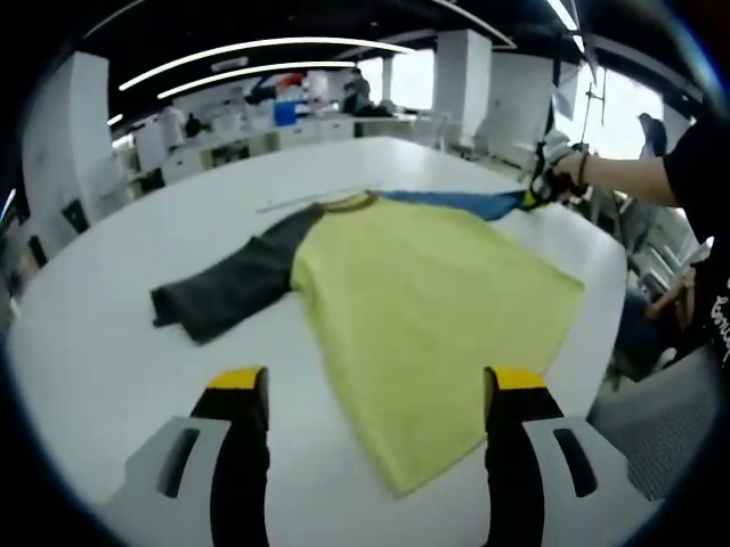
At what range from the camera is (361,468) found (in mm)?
127

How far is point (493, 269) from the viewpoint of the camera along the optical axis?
0.976 ft

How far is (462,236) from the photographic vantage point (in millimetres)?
356

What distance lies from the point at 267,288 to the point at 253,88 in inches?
258.08

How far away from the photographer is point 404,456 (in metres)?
0.134

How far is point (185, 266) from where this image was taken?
0.295 m

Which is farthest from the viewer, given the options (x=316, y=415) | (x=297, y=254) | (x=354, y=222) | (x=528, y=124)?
(x=528, y=124)

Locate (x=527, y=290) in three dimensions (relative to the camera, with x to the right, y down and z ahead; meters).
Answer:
(0.198, 0.029, 0.267)

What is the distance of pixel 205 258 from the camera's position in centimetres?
31.2

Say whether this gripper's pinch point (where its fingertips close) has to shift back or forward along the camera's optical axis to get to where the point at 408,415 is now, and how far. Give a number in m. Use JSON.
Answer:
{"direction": "forward", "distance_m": 0.035}

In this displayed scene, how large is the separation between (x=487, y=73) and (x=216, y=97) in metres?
6.038

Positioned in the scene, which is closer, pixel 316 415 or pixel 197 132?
pixel 316 415

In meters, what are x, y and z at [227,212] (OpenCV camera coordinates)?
(-0.306, -0.116, 0.432)

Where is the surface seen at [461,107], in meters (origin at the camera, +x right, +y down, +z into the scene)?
(1.500, -2.752, 3.309)

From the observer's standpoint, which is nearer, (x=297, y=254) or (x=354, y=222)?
(x=297, y=254)

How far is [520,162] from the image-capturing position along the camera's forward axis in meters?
3.748

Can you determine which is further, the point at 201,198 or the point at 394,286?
the point at 201,198

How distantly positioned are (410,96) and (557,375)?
571.8cm

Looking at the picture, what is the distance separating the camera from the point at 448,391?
0.175m

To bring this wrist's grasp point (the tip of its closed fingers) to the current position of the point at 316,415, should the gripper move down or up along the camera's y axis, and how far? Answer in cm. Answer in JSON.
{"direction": "down", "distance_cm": 6.4}

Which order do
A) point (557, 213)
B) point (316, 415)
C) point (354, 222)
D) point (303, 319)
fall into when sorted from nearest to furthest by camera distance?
point (316, 415) < point (303, 319) < point (354, 222) < point (557, 213)

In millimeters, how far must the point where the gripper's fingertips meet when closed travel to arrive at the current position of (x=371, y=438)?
78

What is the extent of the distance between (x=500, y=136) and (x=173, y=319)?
531.1 cm

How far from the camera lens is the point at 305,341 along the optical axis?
21.5cm

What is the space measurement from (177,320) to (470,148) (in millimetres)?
3718

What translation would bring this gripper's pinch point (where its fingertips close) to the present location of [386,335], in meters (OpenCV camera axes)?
(0.014, 0.012, 0.094)

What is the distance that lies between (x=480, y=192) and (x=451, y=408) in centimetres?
52.2
